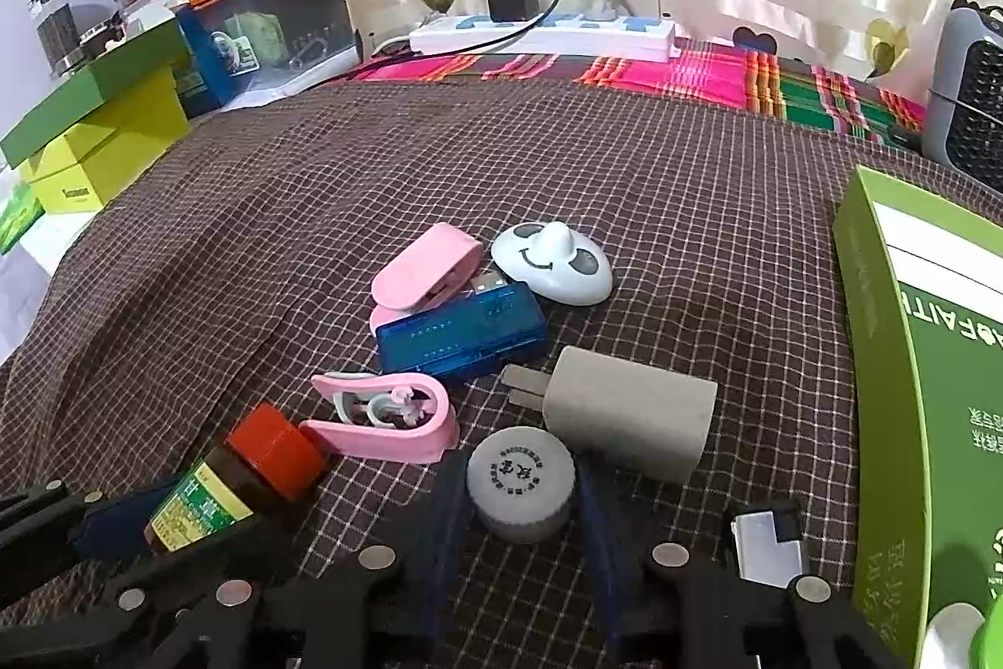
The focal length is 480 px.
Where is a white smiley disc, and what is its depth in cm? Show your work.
Position in the image: (551, 264)
Opposite edges: (503, 231), (610, 293)
Apparent size = sqrt((610 - 503)^2 + (293 - 231)^2) = 124 px
True size: about 4.3 cm
Distance = focal length * true size / apparent size = 480 * 4.3 / 124 = 16.6 cm
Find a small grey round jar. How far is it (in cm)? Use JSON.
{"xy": [520, 485], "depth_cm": 10.9}
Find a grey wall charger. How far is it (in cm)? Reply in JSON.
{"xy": [629, 411], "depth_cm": 10.4}
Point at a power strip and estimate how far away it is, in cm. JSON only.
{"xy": [544, 35], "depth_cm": 35.4}
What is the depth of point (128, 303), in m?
0.197
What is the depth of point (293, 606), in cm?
6.6
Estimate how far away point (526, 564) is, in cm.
11.2
